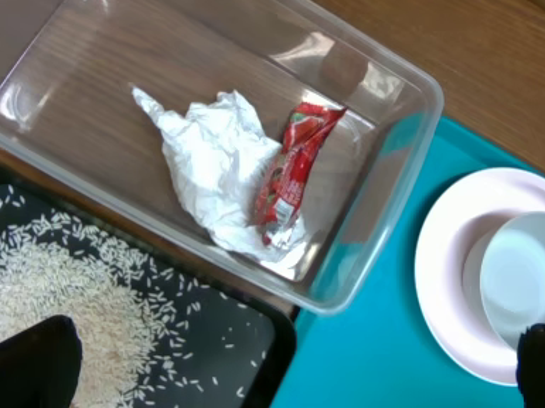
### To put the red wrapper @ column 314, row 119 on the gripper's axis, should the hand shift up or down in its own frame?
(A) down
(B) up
A

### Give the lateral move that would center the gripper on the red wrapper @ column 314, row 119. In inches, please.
0.4 inches to the right

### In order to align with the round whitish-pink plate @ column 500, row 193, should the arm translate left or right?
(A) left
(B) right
B

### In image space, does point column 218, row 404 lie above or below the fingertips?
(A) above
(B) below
B

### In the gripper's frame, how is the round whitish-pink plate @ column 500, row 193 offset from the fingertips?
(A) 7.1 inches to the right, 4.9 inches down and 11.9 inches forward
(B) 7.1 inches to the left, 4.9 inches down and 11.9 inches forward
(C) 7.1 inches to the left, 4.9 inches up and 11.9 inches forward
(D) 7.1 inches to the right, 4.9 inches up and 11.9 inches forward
A

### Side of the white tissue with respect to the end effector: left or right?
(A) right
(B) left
B

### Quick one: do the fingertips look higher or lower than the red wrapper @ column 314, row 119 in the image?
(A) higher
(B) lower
B

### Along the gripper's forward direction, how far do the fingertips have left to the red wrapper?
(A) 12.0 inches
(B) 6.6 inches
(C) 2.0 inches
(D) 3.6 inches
A

